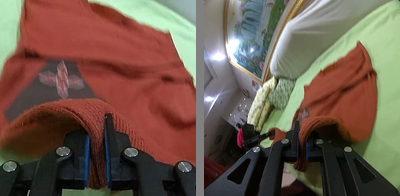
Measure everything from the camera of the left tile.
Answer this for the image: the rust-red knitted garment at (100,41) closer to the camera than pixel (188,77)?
yes
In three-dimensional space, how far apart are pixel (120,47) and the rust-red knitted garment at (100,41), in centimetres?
5.3
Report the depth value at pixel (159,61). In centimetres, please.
44.6
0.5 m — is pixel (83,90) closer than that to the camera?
yes
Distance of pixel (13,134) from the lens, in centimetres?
13.4
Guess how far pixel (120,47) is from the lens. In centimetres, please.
39.7
